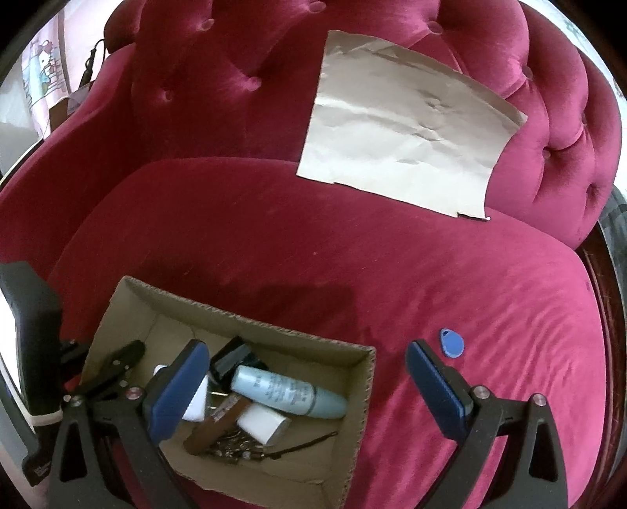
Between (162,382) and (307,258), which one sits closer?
(162,382)

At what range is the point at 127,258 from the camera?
254 mm

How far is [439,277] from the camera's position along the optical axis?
9.81 inches

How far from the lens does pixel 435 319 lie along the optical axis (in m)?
0.223

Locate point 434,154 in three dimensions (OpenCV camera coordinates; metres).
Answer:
(0.192, -0.180, 0.304)

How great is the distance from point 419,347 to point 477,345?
17.5 cm

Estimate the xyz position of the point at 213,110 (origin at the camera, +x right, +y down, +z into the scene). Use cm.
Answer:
(-16.9, -28.3, 33.1)

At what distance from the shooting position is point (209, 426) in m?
0.140

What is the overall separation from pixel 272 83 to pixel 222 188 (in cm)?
18.9

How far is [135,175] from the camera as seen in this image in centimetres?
36.6

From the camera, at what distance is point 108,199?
329 mm

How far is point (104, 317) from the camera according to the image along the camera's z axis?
0.470 feet

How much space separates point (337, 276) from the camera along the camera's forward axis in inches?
9.78

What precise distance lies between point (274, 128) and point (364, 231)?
0.231 meters

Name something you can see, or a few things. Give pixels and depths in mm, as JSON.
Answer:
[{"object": "red velvet sofa", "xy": [297, 250], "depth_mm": 265}, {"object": "pale blue tube", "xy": [288, 396], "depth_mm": 148}, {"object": "small blue key fob", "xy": [452, 343], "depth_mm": 205}]

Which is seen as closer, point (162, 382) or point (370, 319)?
point (162, 382)

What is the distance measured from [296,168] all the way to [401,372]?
0.315 metres

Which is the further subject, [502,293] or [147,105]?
[147,105]
